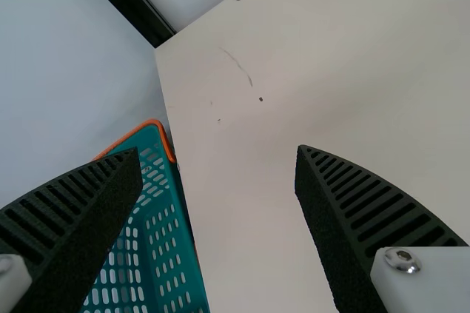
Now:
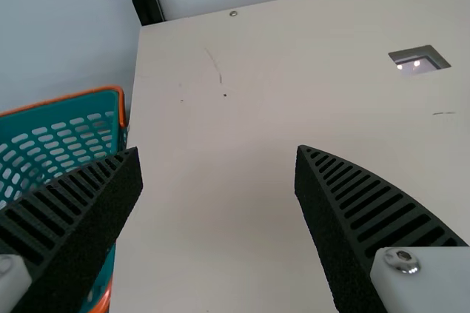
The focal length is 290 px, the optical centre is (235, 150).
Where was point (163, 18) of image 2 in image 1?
[172, 31]
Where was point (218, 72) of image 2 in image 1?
[245, 74]
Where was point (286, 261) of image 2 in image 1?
hidden
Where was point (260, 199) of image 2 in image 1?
hidden
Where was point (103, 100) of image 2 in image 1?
[147, 135]
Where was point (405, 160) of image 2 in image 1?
out of view
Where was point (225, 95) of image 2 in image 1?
[260, 98]
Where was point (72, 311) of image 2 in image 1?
on the gripper
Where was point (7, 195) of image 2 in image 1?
hidden
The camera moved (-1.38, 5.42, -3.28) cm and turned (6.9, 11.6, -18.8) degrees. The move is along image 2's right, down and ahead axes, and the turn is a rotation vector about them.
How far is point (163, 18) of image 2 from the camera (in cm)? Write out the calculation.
In image 1: (172, 31)
Lens distortion: small
Without the rotation = (172, 31) rotated by (-6.9, -11.6, 18.8) degrees = (150, 41)
Disparity in y = 41 - 18 = 23 px
Pixels from centre = 41 - 150 = -109 px
Depth = (focal length * move down - pixels from centre * move ahead) / disparity = (290 * 5.42 - (-109) * (-3.28)) / 23 = (1571.8 - 357.52) / 23 = 1214.28 / 23 = 52.8 cm
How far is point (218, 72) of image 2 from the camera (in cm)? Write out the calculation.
In image 1: (245, 74)
Lens distortion: small
Without the rotation = (245, 74) rotated by (-6.9, -11.6, 18.8) degrees = (205, 107)
Disparity in y = 107 - 72 = 35 px
Pixels from centre = 107 - 150 = -43 px
Depth = (focal length * move down - pixels from centre * move ahead) / disparity = (290 * 5.42 - (-43) * (-3.28)) / 35 = (1571.8 - 141.04) / 35 = 1430.76 / 35 = 40.9 cm
